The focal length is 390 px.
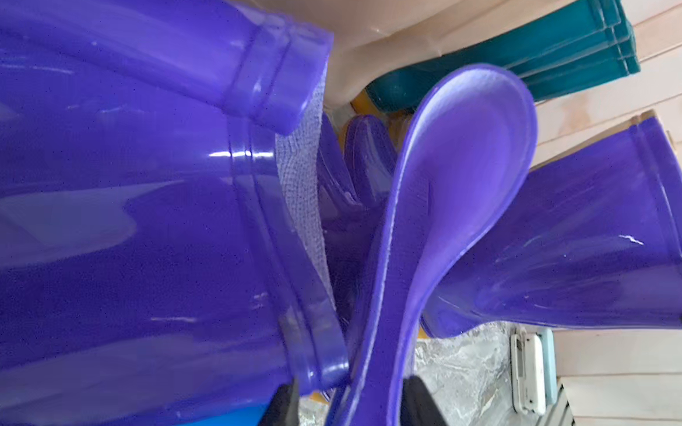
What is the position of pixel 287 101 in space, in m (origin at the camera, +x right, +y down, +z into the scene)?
(-0.014, -0.028, 0.102)

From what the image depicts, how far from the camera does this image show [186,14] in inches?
3.71

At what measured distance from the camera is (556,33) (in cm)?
33.3

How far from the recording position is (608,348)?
694 mm

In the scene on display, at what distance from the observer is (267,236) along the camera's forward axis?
0.413ft

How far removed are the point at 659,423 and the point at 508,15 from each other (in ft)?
2.41

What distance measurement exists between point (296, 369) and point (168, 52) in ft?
0.29

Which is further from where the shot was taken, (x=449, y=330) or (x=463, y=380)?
(x=463, y=380)

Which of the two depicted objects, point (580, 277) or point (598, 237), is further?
point (580, 277)

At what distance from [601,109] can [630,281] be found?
46.0 cm

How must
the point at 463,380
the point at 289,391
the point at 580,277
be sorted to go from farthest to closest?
the point at 463,380, the point at 580,277, the point at 289,391

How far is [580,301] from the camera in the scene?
1.059ft

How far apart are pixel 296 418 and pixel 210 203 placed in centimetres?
6.0

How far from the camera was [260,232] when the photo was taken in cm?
12.5

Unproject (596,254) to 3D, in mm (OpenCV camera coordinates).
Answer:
(195, 29, 299)

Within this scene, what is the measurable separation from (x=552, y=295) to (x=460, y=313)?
0.276 ft

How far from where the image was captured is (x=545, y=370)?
60.6 centimetres

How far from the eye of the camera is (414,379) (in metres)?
0.10

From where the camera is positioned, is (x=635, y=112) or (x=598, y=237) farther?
(x=635, y=112)

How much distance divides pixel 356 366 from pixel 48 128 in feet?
0.35

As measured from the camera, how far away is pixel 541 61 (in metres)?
0.39

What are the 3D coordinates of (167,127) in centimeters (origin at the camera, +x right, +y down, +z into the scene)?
(-4.7, -2.2, 10.6)

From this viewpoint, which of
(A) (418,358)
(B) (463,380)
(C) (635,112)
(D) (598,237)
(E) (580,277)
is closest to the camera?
(D) (598,237)
